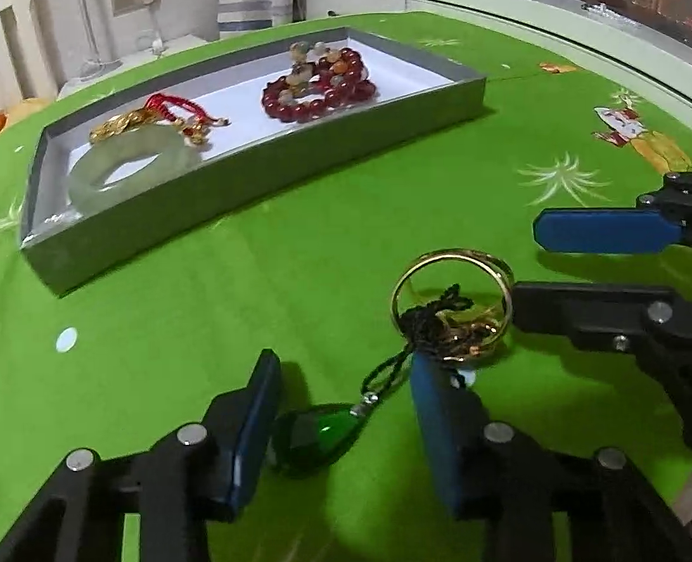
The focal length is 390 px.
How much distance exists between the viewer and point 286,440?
0.110 meters

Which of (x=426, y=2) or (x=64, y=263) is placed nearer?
(x=64, y=263)

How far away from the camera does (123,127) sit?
203 mm

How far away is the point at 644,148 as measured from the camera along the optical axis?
0.776 ft

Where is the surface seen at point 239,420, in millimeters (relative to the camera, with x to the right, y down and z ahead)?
(-24, 32, 84)

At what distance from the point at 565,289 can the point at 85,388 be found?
172 mm

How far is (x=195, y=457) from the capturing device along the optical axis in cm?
7.0

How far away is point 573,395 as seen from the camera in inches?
4.71

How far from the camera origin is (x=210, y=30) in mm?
1172

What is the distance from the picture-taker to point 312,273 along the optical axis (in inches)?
6.33

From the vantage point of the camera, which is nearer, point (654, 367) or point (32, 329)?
point (654, 367)

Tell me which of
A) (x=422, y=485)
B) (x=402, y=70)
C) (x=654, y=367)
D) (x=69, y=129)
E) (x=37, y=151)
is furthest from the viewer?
(x=402, y=70)

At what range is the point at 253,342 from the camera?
0.458ft

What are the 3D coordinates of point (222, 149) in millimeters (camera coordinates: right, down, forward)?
(-77, -81, 225)

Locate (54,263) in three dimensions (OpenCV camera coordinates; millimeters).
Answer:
(-132, -6, 141)

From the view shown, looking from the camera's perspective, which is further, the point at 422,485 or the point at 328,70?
the point at 328,70

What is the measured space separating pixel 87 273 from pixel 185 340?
68 mm

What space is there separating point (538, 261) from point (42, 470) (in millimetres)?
224

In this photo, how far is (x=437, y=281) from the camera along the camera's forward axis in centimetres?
15.7

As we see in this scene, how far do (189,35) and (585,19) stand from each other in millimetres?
1295

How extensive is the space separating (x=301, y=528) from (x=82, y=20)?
4.883 ft

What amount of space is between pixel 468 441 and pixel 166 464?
0.203ft

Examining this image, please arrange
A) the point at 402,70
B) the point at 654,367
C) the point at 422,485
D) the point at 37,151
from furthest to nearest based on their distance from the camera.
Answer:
the point at 402,70
the point at 37,151
the point at 422,485
the point at 654,367
